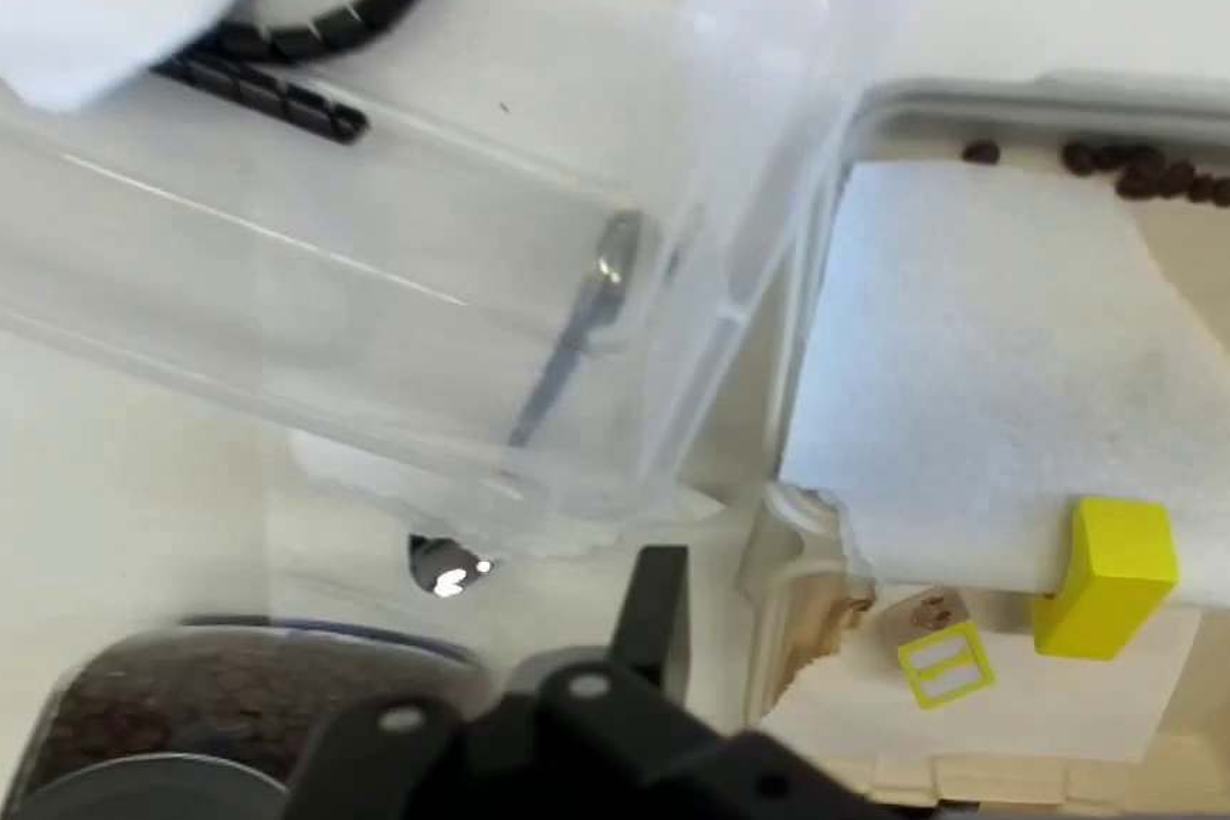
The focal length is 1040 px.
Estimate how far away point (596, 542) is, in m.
0.395
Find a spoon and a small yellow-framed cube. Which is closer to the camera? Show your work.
Spoon: pixel (569, 334), depth ≈ 34.1 cm
Small yellow-framed cube: pixel (946, 663), depth ≈ 41.7 cm
Compare the depths: 34.1 < 41.7
Closer: spoon
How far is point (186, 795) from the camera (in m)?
0.319
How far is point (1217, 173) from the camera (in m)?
0.306
